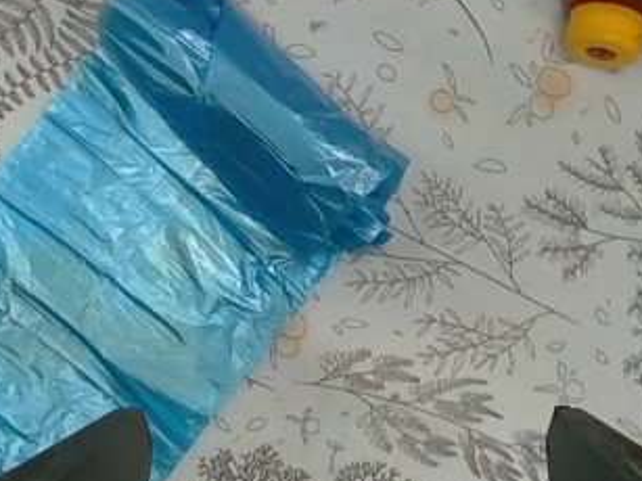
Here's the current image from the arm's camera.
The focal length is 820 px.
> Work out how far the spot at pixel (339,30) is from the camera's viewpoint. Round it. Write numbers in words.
thirty centimetres
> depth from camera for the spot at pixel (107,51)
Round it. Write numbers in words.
twenty-nine centimetres
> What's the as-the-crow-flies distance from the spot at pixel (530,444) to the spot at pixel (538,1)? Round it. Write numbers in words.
sixteen centimetres
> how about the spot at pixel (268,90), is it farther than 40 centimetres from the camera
no
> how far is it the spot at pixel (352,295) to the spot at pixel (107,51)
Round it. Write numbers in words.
twelve centimetres
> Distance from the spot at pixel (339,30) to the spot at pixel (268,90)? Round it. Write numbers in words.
five centimetres
